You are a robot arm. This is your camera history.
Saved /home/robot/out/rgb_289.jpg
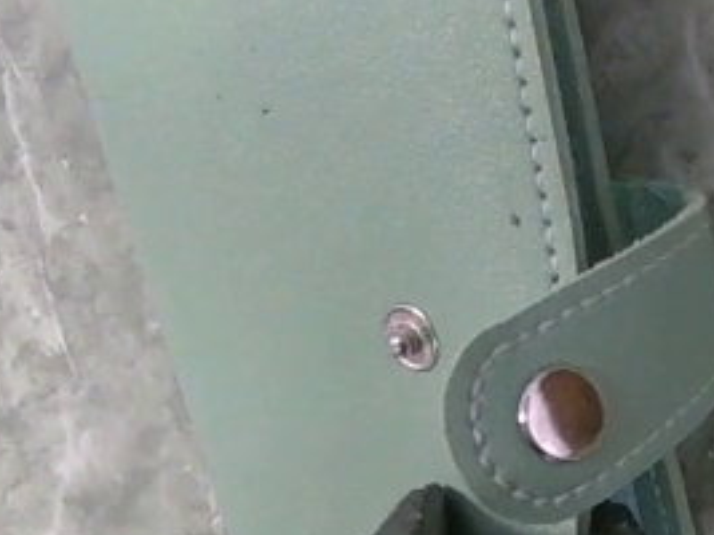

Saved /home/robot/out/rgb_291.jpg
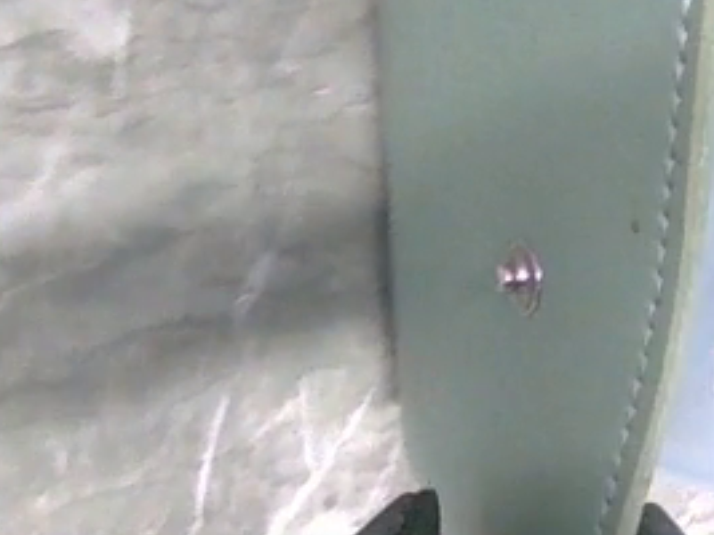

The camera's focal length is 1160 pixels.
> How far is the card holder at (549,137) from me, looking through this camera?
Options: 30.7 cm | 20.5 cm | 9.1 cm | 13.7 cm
13.7 cm
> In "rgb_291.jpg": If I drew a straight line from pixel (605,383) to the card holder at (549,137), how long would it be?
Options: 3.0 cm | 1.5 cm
3.0 cm
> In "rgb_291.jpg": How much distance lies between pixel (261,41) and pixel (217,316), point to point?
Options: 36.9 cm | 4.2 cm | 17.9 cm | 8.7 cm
4.2 cm
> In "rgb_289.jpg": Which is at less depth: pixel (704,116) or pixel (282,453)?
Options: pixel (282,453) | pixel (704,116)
pixel (704,116)
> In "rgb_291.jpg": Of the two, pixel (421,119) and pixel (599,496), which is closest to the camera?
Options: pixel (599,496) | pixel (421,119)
pixel (599,496)
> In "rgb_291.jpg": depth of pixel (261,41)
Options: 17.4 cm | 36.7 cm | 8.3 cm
17.4 cm
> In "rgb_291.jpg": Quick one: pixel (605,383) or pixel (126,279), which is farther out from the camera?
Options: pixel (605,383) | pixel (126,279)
pixel (126,279)
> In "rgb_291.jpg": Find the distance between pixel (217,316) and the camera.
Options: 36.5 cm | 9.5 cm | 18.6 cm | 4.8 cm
18.6 cm
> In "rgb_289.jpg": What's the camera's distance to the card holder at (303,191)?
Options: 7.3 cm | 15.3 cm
15.3 cm
